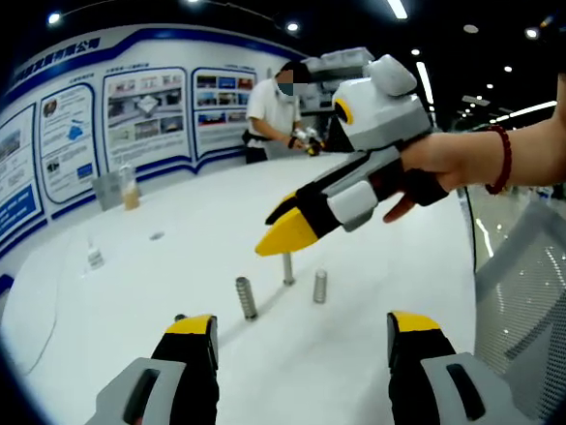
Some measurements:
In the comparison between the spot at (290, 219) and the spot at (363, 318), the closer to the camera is the spot at (290, 219).
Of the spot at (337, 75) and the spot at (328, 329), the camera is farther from the spot at (337, 75).
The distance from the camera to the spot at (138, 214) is 59.8 cm.
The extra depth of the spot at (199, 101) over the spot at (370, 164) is 179.9 cm.
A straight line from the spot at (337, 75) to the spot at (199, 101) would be 173.9 cm long.
